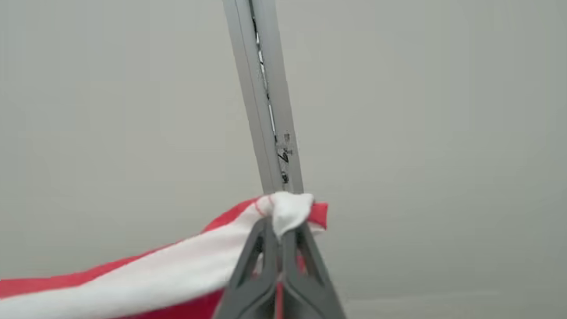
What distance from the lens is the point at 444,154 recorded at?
0.615 meters

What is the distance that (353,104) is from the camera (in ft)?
2.011

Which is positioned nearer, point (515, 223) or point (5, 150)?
point (515, 223)

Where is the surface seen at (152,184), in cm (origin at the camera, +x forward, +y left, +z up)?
(67.9, 23.5, -4.5)

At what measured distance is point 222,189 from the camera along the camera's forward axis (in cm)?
67.0

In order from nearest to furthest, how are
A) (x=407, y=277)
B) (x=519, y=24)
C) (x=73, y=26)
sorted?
(x=519, y=24) → (x=73, y=26) → (x=407, y=277)

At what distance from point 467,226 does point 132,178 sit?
584 millimetres

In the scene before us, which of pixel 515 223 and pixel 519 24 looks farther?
pixel 515 223

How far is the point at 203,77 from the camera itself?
61.9 cm

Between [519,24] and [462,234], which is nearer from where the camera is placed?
[519,24]

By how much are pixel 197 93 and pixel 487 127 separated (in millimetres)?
451

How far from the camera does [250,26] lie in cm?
59.9

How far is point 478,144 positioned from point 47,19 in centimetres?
70.2

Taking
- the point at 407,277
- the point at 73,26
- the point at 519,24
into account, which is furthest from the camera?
the point at 407,277

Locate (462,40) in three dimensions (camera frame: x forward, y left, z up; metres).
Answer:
(0.565, -0.253, 0.168)

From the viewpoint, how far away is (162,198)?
0.684 metres

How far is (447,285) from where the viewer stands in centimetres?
67.6

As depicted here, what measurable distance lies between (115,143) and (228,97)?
218mm

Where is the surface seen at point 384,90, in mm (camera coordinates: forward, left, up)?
(601, -151, 103)

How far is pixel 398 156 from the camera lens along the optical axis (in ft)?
2.053

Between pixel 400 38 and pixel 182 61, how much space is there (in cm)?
33.0

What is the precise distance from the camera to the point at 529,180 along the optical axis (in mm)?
607

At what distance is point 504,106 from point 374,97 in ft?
0.622
